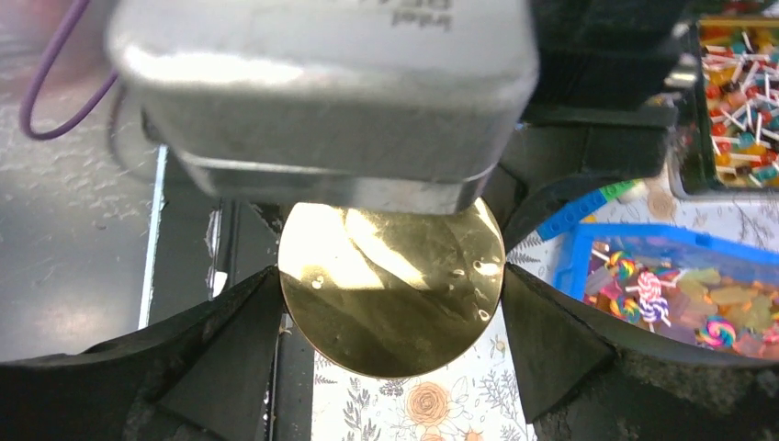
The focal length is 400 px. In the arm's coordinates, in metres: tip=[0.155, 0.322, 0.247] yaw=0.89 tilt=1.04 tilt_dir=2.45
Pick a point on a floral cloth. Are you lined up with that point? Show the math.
Floral cloth: pixel (456, 404)
Going straight down, the gripper lands at: (391, 273)
Offset right in the picture ≈ 0.062 m
Offset up in the picture ≈ -0.112 m
Picture right, in the arm's axes = (cos(yaw), sin(yaw)) = (cos(0.89), sin(0.89)) = (0.629, 0.777)
Picture up, in the arm's axes = (-sin(yaw), cos(yaw)) = (-0.777, 0.629)
Move = offset right × picture right + offset up × picture up = 0.062 × (0.629, 0.777) + (-0.112) × (-0.777, 0.629) = (0.126, -0.022) m
Target = tip + move = (0.155, 0.322) + (0.126, -0.022) = (0.281, 0.300) m
Length of the move = √(0.126² + (-0.022)²) = 0.128 m
Lined up (within 0.02 m)? 0.128 ≥ 0.02, so no
